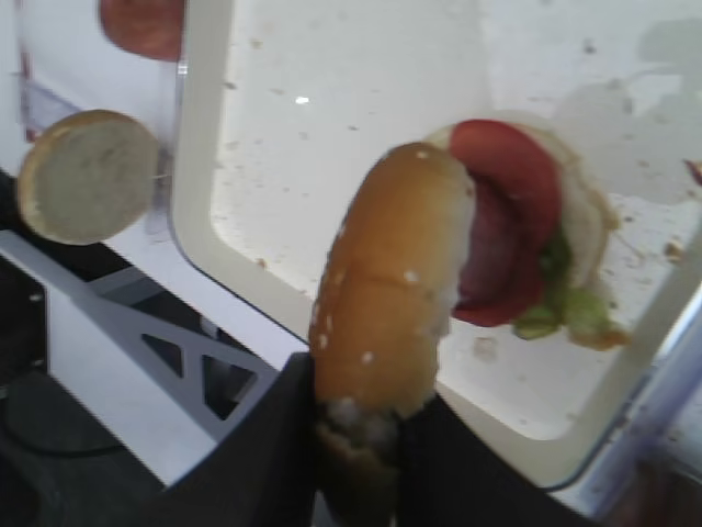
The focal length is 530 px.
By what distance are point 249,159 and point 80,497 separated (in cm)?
296.3

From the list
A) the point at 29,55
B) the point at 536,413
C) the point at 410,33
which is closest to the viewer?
the point at 410,33

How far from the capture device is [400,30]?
237mm

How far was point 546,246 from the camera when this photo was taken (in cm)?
20.8

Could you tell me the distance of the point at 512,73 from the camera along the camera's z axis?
0.218 metres

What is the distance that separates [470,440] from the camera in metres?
0.081

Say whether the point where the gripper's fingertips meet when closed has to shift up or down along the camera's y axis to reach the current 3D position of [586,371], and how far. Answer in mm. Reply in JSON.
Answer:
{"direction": "down", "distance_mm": 23}

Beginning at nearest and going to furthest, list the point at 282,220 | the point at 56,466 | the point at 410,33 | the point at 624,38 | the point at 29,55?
the point at 624,38
the point at 410,33
the point at 282,220
the point at 29,55
the point at 56,466

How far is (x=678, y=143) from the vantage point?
0.196m

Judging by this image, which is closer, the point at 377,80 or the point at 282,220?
the point at 377,80

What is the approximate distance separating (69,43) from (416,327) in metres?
0.370

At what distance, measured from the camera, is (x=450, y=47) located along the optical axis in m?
0.228

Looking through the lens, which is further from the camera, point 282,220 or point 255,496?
point 282,220

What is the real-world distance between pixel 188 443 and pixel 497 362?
1.258ft

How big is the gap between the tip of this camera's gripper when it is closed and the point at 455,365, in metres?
0.168

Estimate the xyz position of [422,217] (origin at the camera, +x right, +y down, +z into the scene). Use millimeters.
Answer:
(11, -5, 87)

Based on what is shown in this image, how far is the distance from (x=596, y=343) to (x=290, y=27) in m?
0.204

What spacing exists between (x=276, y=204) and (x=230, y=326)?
0.360 feet

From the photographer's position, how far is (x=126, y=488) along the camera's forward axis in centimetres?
236.7

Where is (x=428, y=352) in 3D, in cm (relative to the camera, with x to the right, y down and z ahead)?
(1.2, 1.7, 8.8)

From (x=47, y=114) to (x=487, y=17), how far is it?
0.332 metres

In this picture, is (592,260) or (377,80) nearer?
(592,260)

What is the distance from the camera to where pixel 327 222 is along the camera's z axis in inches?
11.47

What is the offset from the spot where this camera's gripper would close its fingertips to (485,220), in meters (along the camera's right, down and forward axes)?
(0.050, -0.043, 0.085)

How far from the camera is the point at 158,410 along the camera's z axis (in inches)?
19.92

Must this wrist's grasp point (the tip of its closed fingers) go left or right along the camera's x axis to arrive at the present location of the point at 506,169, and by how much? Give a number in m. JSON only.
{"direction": "right", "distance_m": 0.058}

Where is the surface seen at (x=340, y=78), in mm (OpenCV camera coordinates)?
(-7, -82, 260)
